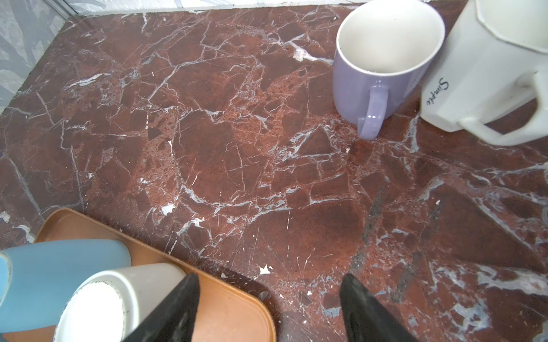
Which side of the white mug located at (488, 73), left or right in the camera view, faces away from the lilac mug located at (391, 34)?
right
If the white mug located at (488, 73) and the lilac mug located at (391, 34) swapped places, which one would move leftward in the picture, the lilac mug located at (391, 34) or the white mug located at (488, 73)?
the white mug
